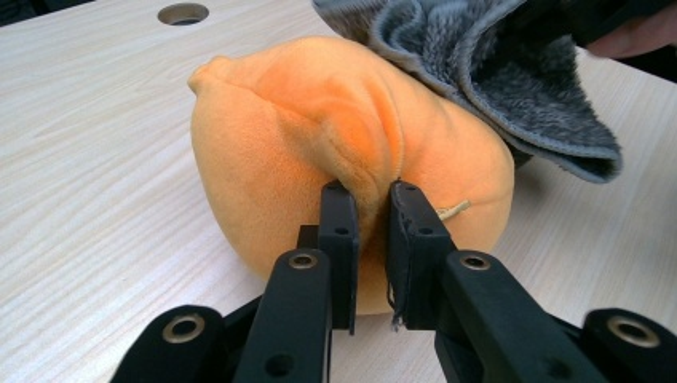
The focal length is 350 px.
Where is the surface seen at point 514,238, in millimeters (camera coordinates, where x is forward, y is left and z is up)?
(204, -106, -28)

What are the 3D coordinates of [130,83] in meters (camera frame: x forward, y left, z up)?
(0.273, 0.165, 0.085)

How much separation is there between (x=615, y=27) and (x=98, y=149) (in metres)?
0.276

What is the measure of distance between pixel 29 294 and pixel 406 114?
196 mm

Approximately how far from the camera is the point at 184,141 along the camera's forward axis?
237mm

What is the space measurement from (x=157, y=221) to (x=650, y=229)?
0.982 feet

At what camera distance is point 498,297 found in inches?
2.37

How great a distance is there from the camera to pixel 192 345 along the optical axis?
5.4cm

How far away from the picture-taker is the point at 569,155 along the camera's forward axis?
16.6 centimetres

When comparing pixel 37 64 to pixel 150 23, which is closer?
pixel 37 64

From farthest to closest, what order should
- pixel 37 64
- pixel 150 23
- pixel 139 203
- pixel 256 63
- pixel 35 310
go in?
pixel 150 23
pixel 37 64
pixel 139 203
pixel 35 310
pixel 256 63

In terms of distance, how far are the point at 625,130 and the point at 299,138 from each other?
301mm

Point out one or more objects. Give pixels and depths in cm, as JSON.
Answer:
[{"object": "plush", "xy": [336, 150], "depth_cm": 9.3}, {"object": "cloth", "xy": [494, 78], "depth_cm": 16.6}]

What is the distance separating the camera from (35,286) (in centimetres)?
16.9

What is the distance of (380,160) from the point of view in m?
0.096

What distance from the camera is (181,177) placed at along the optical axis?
0.217m

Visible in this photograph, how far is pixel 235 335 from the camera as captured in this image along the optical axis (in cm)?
6.6

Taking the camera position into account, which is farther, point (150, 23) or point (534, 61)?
point (150, 23)
